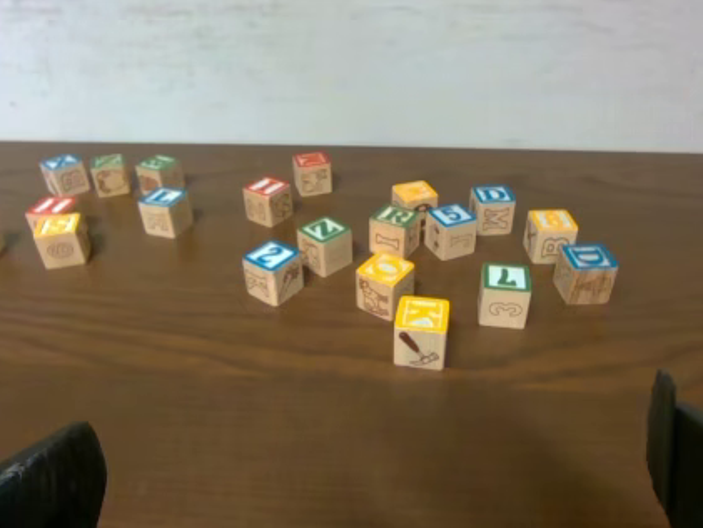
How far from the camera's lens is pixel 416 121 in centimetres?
58.7

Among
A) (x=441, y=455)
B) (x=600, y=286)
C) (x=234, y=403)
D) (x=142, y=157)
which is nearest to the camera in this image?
(x=441, y=455)

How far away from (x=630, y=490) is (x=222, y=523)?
0.192m

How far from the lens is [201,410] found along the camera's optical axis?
30.3cm

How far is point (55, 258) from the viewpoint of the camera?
1.370ft

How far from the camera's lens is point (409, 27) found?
0.535m

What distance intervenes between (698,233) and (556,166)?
155 mm

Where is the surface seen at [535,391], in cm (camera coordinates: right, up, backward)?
(10.5, -7.3, -30.7)

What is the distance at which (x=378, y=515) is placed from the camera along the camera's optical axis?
0.249 meters

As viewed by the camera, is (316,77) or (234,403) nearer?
(234,403)

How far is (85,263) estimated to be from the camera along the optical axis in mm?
428

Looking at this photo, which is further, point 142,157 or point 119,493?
point 142,157

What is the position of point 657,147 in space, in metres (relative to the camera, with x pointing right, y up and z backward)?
(0.332, 0.126, -0.577)

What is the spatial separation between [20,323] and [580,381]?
1.193 ft

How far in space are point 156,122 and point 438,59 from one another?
12.70 inches

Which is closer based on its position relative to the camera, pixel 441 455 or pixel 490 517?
pixel 490 517

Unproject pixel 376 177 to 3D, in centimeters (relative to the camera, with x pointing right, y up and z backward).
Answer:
(2.5, 8.6, -54.1)

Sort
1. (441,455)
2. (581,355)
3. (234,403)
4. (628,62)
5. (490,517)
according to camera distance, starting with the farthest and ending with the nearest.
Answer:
(628,62) → (581,355) → (234,403) → (441,455) → (490,517)

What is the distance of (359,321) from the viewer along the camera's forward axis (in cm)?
36.1

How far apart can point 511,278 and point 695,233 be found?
210mm

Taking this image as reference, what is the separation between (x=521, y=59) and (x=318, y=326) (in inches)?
14.29

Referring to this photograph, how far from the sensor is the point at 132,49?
0.576 meters

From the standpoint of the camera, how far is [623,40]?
1.708ft
